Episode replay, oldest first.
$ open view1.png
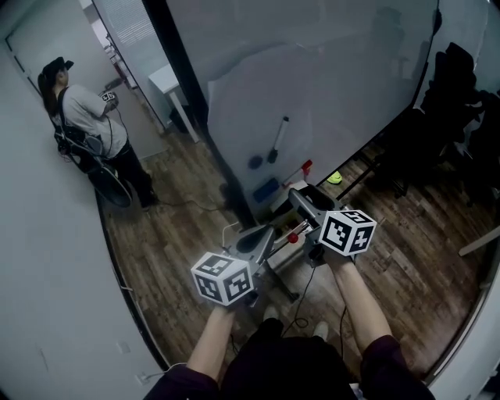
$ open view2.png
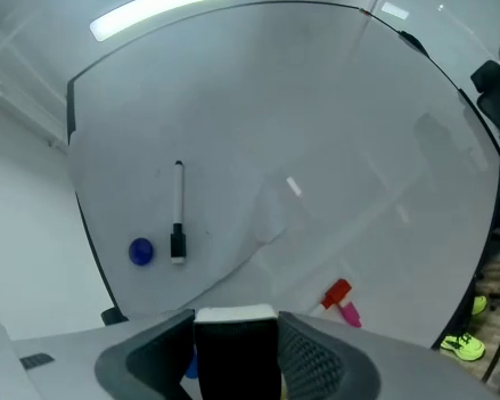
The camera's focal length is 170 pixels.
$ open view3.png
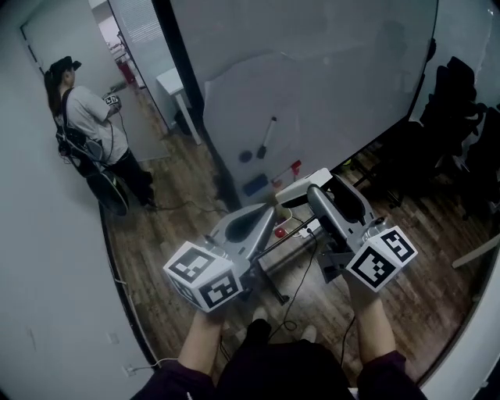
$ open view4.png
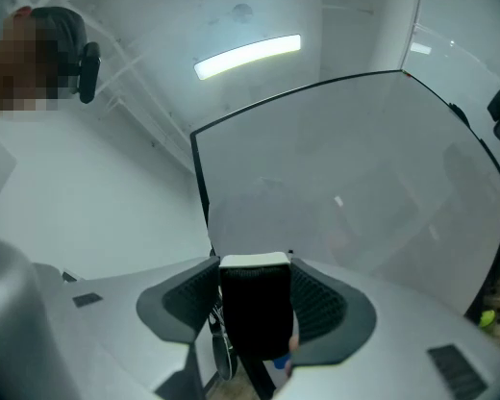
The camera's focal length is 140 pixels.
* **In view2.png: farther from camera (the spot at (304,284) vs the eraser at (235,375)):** The spot at (304,284).
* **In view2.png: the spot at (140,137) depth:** 20.9 cm.
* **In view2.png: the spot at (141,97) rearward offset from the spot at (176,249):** 8.0 cm.
